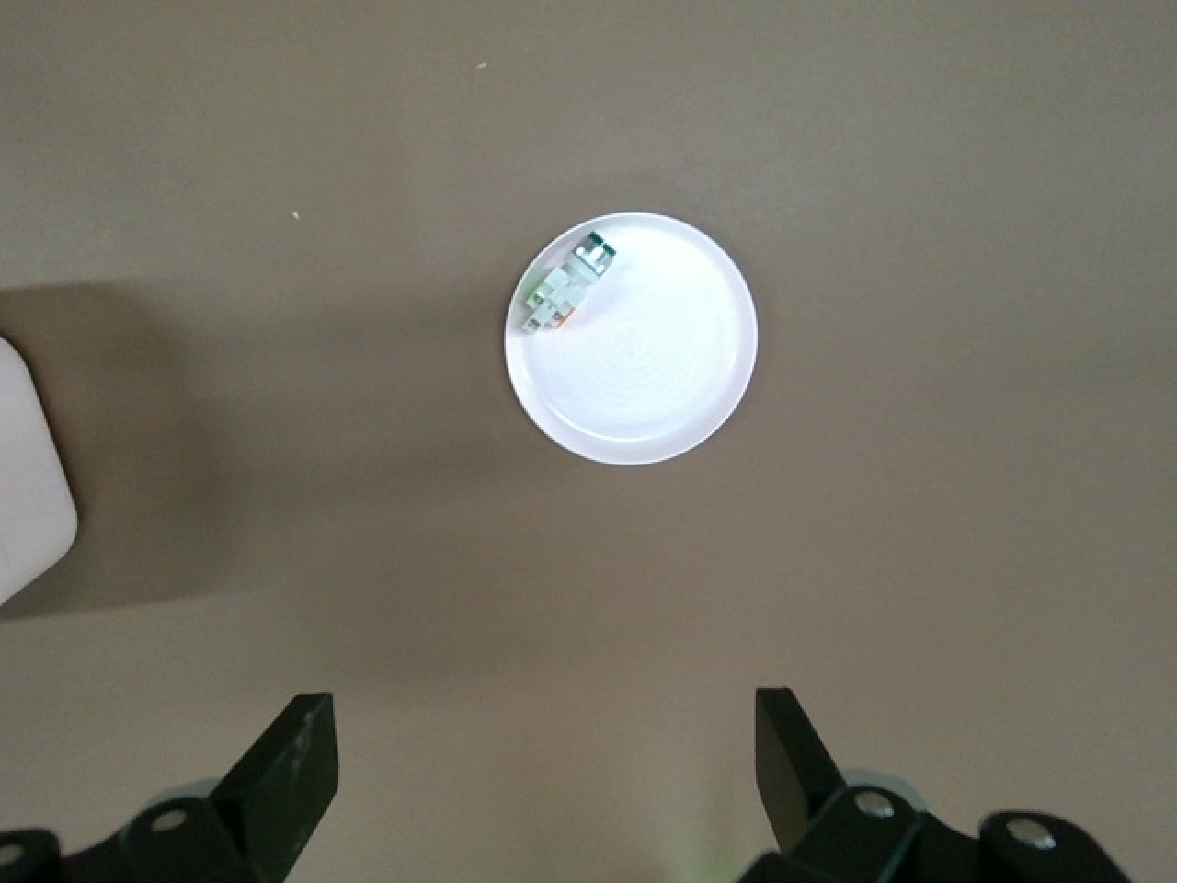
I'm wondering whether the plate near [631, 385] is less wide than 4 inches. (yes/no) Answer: no
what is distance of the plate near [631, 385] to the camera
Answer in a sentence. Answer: It's roughly 21.4 inches from the lens.
